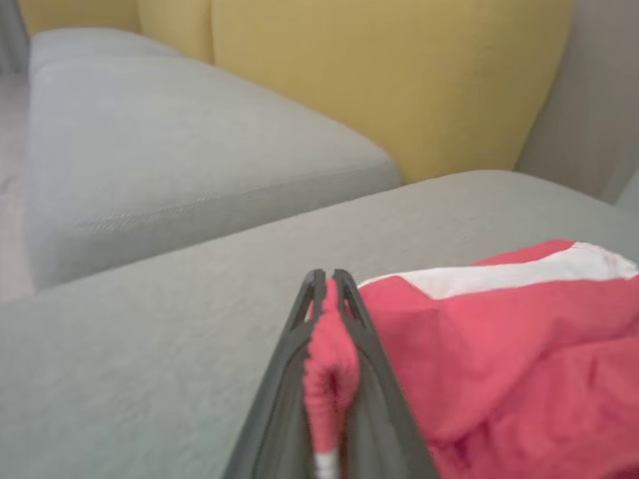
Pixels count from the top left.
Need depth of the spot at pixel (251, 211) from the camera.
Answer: Estimated at 440mm.
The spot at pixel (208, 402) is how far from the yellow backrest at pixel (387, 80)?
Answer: That's roughly 648mm.
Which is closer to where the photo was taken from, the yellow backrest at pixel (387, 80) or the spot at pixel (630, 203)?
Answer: the yellow backrest at pixel (387, 80)
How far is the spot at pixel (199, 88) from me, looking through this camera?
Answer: That's 748mm.
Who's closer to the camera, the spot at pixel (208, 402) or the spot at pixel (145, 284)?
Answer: The spot at pixel (208, 402) is the nearer one.
